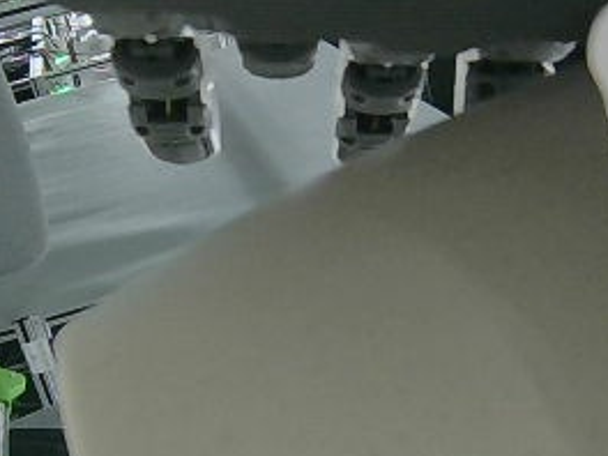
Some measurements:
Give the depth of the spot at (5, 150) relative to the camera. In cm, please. ~182.4 centimetres
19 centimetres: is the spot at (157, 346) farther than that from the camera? nope
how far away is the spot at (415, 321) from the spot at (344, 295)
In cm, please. ~0.8 centimetres
